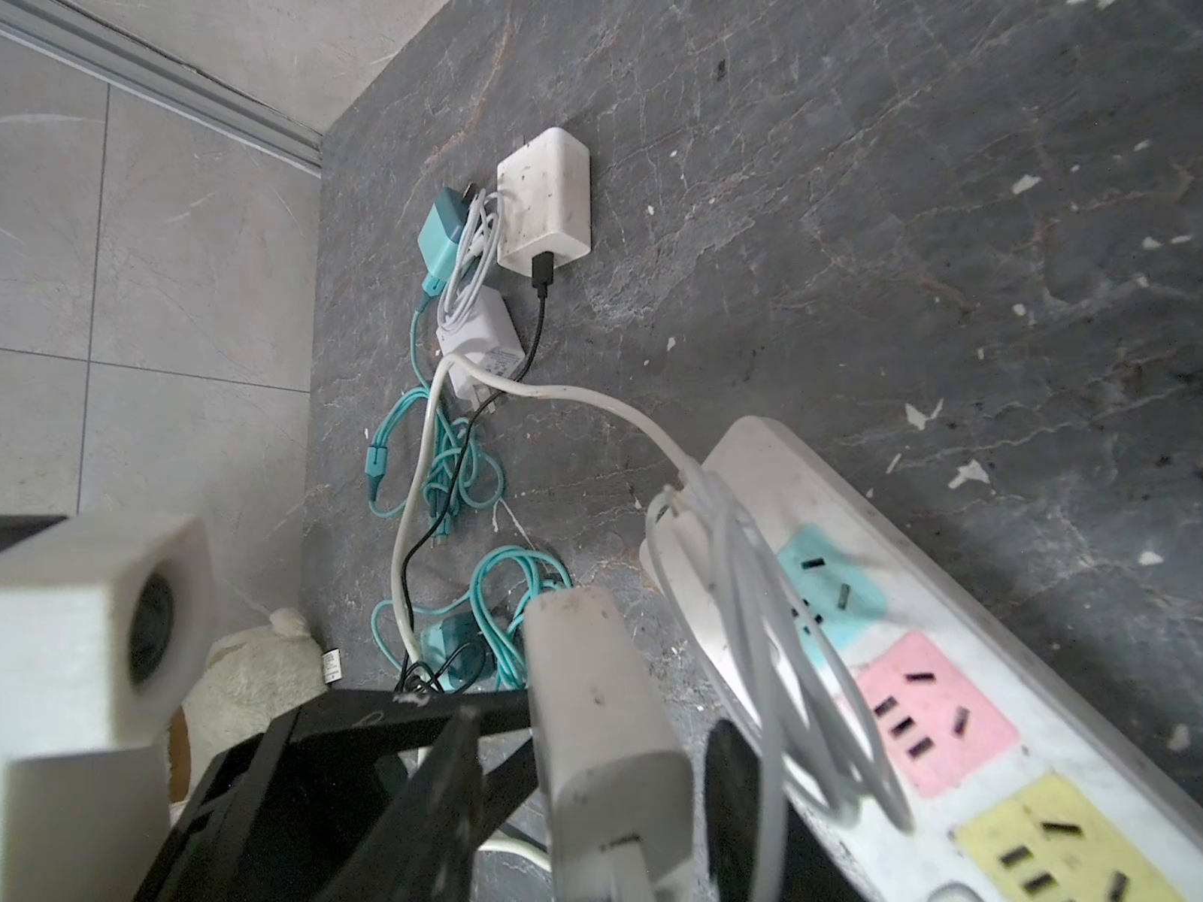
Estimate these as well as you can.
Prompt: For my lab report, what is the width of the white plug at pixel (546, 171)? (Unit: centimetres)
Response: It measures about 5.5 centimetres.

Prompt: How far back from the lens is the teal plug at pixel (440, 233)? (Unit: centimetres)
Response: Somewhere near 35.0 centimetres.

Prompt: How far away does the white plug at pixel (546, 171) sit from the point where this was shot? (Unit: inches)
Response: I'd say 10.8 inches.

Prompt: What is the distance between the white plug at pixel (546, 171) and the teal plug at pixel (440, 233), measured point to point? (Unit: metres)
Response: Roughly 0.110 metres in a straight line.

